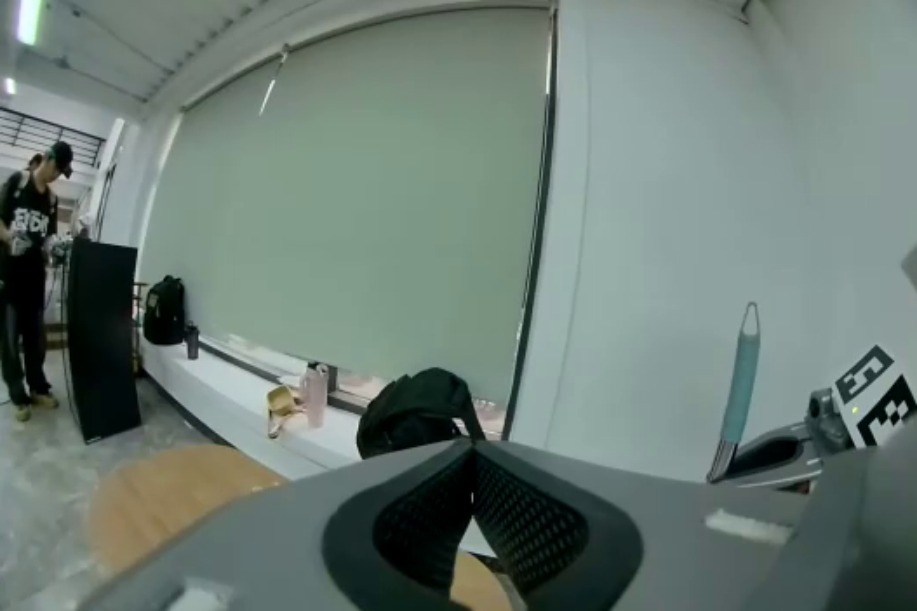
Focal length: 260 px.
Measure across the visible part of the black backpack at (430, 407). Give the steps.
Real size ≈ 34.6 cm
Endpoints: (362, 418), (472, 401)
Size in the image = √((472 − 362)² + (418 − 401)²) = 111 px
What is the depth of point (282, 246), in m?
1.12
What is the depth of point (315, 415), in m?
0.96
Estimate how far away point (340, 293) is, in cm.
106.6
